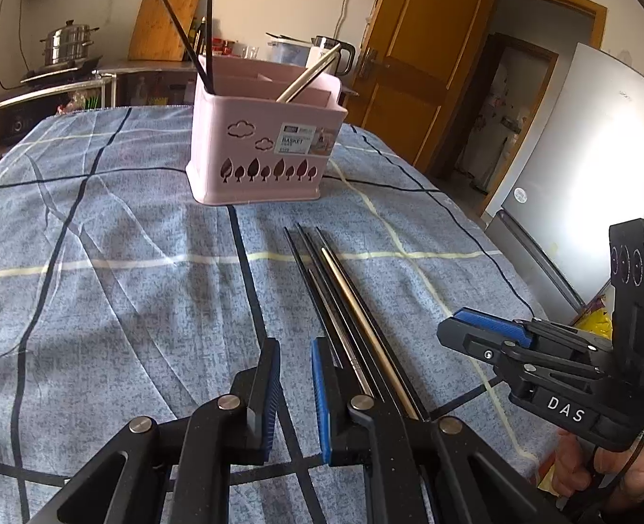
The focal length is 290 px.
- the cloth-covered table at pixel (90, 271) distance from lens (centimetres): 16.3
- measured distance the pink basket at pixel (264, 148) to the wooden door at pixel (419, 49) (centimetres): 157.4
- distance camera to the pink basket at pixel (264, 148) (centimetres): 26.2
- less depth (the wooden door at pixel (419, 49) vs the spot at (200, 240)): spot at (200, 240)
